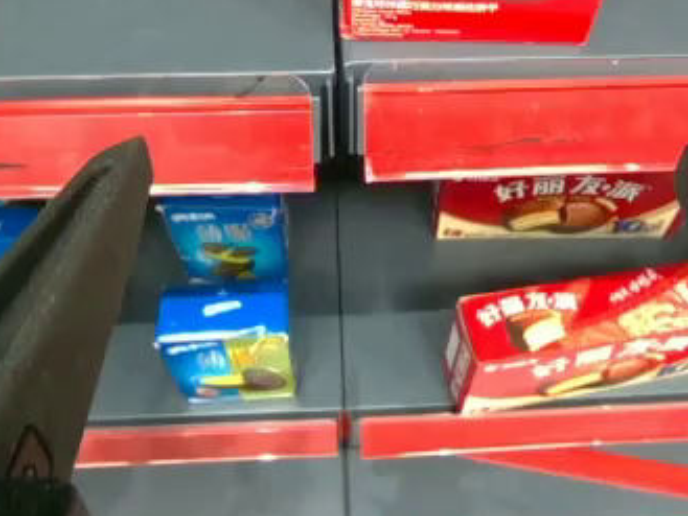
Tell me how wide the colourful small box at pixel (x=220, y=341) is. (in m) A rough figure will do.
Answer:
0.09 meters
Depth to the colourful small box at pixel (x=220, y=341), please. (in m) A rough figure will do.
Answer:
0.50 meters
